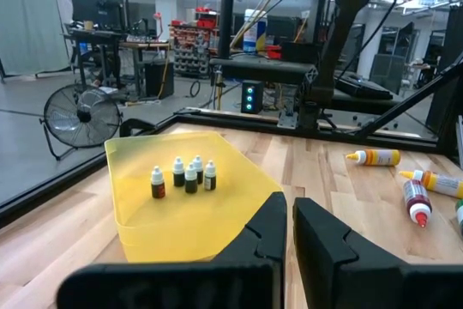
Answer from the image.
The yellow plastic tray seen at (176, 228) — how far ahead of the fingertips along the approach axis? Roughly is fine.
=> 16 cm along the approach axis.
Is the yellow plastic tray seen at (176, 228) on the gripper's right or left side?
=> Left, judging by the image.
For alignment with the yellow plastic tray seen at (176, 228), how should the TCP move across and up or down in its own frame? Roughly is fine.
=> It's 11 cm to the left and 12 cm down.
